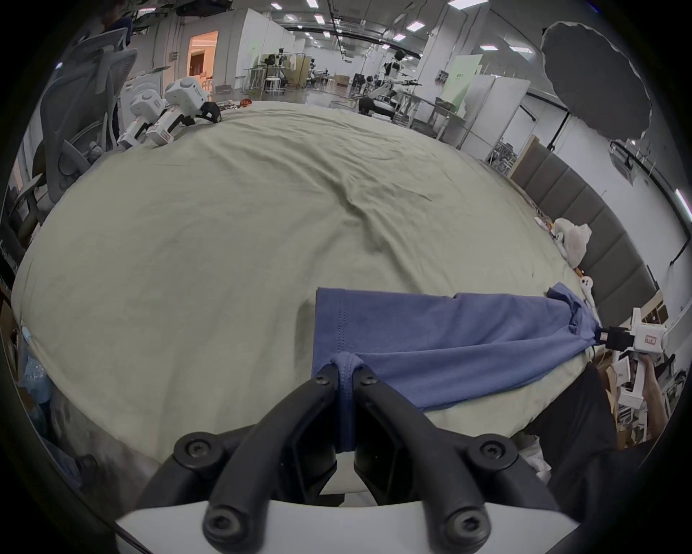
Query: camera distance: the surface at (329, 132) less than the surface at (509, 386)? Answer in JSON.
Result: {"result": false}
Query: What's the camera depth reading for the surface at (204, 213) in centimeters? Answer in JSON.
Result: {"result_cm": 19.6}
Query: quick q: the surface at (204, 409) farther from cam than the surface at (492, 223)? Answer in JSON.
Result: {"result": false}
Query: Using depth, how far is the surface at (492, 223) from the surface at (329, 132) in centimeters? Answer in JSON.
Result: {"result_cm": 45.8}
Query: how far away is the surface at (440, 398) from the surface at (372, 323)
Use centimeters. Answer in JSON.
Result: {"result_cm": 8.4}
